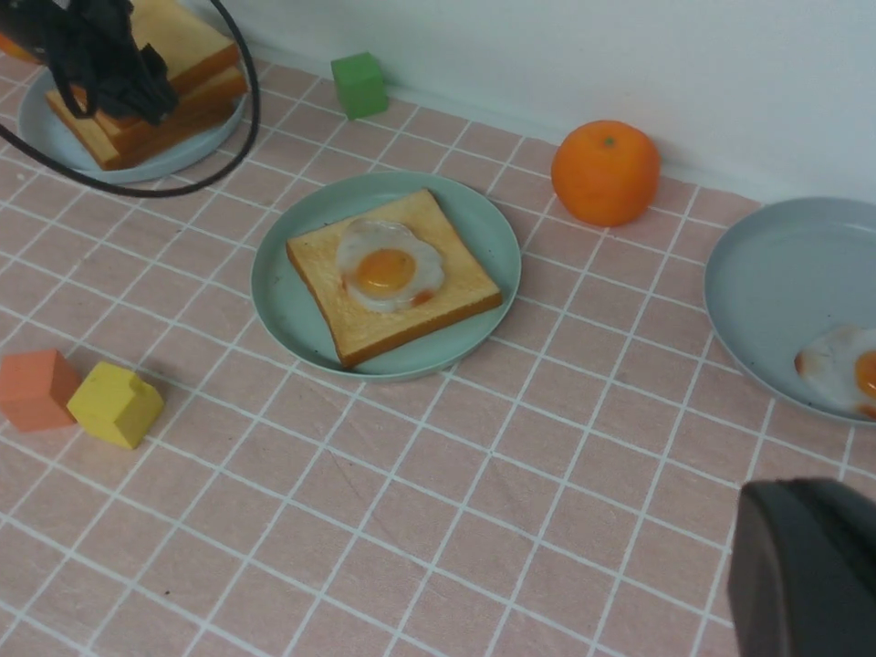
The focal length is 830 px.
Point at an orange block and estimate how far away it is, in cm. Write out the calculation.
Position in the image: (38, 381)
Endpoints: (32, 352), (42, 429)
Span in pixels = √((42 − 32)² + (429 − 352)²) = 78 px
Physical span ≈ 4.8 cm
Depth = focal length × physical span ÷ span in pixels = 830 × 4.8 ÷ 78 = 51.1 cm
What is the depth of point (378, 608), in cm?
45.2
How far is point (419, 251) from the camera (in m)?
0.570
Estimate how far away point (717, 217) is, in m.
0.612
